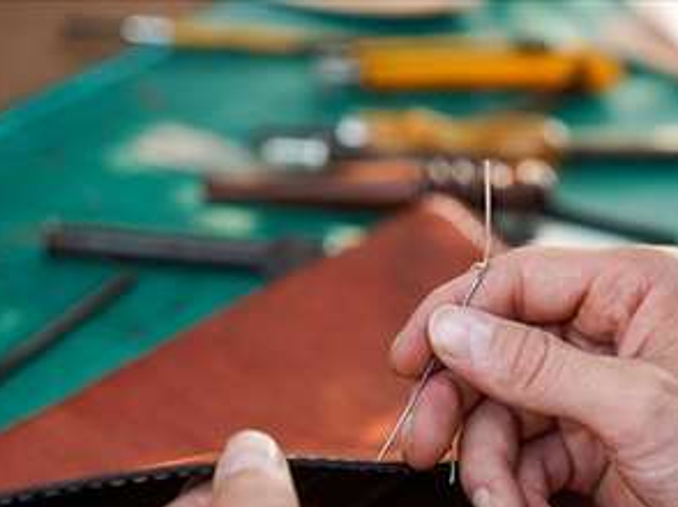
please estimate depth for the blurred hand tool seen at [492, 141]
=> 76.8 cm
